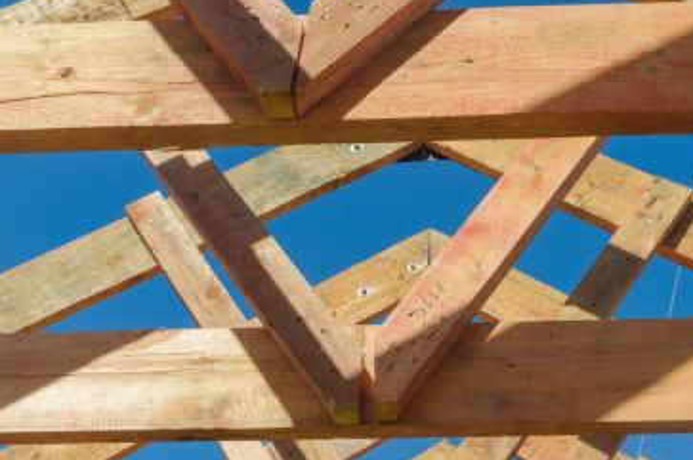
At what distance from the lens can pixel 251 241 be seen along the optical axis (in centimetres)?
276

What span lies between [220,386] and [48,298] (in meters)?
2.12

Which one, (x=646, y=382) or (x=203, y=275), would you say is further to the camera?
(x=203, y=275)

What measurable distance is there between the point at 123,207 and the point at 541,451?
2.83m

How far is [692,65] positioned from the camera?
1.75 meters

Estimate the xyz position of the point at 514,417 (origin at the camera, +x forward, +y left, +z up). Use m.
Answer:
(2.40, -0.37, -0.41)

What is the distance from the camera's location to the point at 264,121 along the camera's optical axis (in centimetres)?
182

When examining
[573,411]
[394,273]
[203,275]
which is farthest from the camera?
[394,273]

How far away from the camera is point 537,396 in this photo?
242cm

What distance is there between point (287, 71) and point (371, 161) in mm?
2995

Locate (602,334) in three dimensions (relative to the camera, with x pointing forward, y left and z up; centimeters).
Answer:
(251, -59, -24)

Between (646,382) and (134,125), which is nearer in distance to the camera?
(134,125)

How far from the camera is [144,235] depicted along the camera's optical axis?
4211mm

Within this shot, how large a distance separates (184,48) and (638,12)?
2.57ft

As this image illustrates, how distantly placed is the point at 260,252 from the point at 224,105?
2.96 ft

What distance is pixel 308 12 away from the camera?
1.83 m

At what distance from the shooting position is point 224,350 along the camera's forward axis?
258cm

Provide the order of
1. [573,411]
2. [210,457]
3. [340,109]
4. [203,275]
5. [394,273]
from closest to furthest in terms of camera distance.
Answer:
1. [340,109]
2. [573,411]
3. [203,275]
4. [394,273]
5. [210,457]

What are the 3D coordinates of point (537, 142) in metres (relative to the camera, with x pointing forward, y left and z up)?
(2.78, -0.49, 0.23)

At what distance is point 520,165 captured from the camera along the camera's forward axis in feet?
8.95

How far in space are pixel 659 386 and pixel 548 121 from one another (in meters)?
0.91

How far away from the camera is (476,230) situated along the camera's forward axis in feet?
8.38

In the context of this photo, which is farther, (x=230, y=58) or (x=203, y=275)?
(x=203, y=275)
